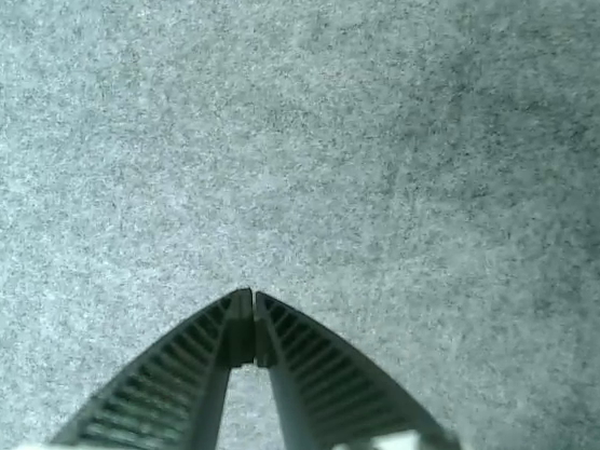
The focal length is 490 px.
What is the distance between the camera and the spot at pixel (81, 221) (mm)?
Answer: The spot at pixel (81, 221) sits about 270 mm away.
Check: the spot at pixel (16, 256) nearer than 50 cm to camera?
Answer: yes
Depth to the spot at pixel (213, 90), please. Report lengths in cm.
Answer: Somewhere near 25.2 cm.
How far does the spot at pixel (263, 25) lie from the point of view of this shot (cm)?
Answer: Its depth is about 24.5 cm.
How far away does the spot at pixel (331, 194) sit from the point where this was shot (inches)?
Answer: 9.9 in or so.
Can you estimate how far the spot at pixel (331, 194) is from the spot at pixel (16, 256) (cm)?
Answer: It comes to 18.5 cm.
